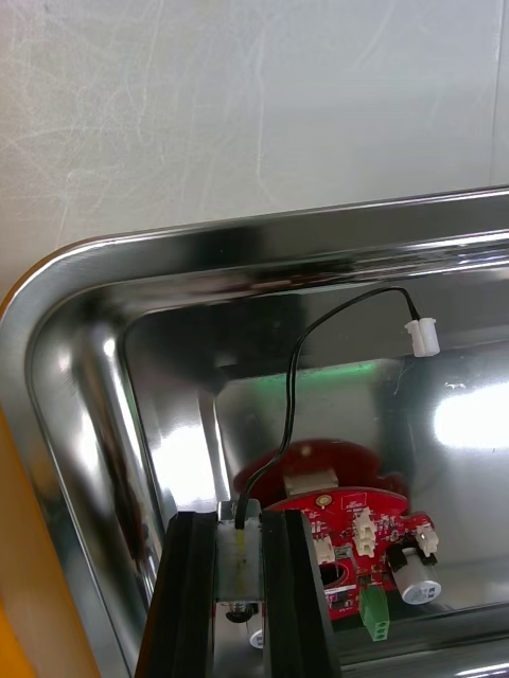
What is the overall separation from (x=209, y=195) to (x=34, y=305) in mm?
61

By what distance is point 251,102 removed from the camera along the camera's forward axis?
0.400 ft

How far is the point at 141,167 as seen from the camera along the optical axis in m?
0.13

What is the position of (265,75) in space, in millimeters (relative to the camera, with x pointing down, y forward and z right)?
(-73, 120, 6)

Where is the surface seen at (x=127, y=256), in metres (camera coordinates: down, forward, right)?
(-0.018, 0.103, -0.029)

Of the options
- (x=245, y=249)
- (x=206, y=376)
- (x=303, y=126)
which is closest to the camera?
(x=245, y=249)

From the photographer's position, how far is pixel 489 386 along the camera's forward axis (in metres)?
0.16

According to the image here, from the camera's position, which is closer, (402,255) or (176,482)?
(402,255)

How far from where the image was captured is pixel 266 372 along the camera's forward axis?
15.0 cm

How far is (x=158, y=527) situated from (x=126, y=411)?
0.05m

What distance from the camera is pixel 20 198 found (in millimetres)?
126

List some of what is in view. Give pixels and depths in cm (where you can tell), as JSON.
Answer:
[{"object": "thin black cable", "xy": [292, 381]}, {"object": "white plug", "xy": [422, 336], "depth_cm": 14.1}, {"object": "green block", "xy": [373, 613], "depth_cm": 17.5}]

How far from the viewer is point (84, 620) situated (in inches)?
5.59

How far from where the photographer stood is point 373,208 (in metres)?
0.10

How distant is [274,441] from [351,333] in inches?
2.01

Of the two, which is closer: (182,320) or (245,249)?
(245,249)

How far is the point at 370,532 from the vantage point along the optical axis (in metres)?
0.15

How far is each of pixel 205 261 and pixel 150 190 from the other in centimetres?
3.9
